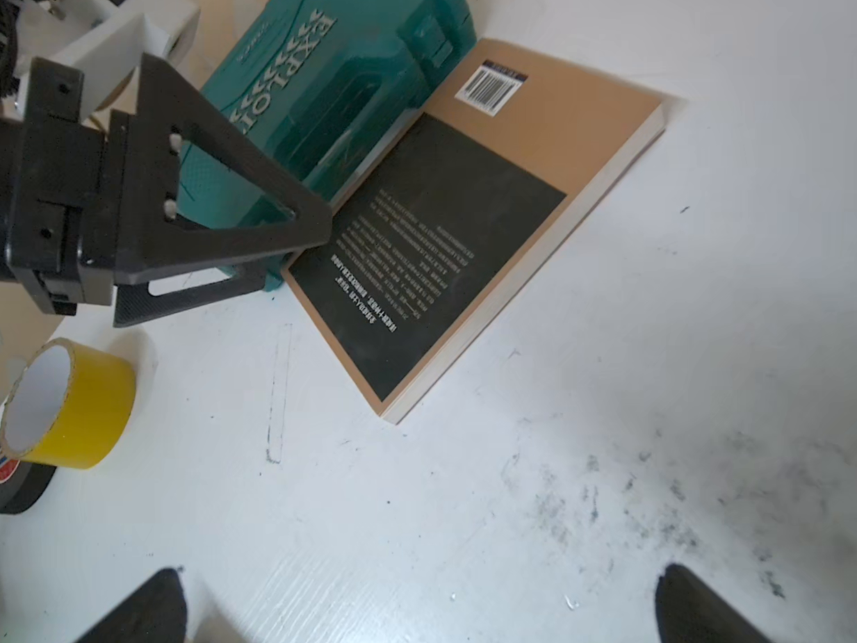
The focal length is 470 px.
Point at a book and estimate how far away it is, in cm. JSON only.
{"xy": [526, 135], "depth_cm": 27.0}
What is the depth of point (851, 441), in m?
0.17
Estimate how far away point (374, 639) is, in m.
0.23
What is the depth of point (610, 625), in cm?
18.4
